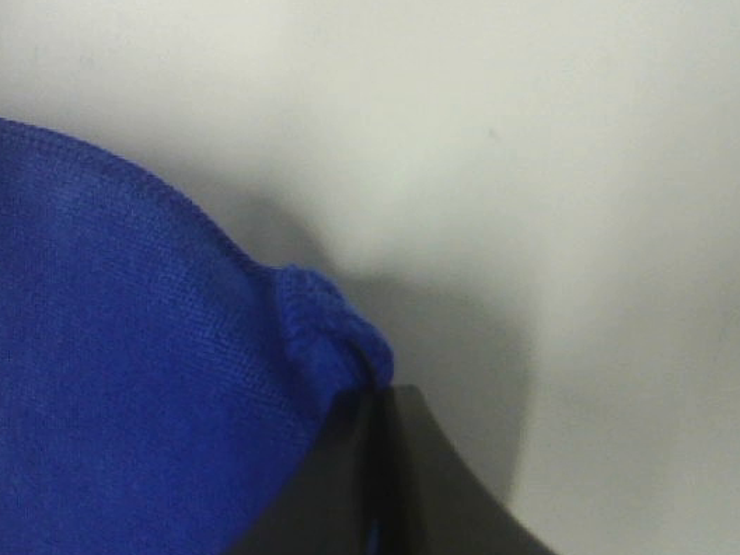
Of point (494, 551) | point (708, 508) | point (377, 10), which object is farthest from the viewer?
point (377, 10)

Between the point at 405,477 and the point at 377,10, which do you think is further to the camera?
the point at 377,10

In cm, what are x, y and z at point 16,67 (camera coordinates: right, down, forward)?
(-12.3, -7.3, 24.4)

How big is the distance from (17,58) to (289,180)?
4.38 inches

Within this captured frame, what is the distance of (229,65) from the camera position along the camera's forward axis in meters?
0.23

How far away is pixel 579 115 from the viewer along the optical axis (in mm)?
196

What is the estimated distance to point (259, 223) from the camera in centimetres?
21.6

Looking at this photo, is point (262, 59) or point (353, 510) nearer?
point (353, 510)

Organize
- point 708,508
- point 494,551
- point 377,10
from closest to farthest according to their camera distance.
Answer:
point 494,551, point 708,508, point 377,10

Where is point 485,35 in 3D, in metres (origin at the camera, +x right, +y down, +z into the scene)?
(0.034, -0.072, 0.206)

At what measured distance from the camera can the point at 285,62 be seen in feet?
0.73

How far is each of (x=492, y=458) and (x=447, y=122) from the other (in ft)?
0.32

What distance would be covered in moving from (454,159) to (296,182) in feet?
0.16

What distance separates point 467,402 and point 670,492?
0.182ft

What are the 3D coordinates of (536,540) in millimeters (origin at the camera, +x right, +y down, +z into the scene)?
(17, 27, 74)

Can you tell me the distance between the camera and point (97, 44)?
9.36 inches

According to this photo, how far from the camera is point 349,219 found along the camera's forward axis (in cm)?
21.0

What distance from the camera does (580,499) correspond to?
186 mm

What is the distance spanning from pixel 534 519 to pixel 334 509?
4.84 inches

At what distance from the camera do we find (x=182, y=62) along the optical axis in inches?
9.04

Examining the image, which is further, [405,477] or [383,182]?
[383,182]

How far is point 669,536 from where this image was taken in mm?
182
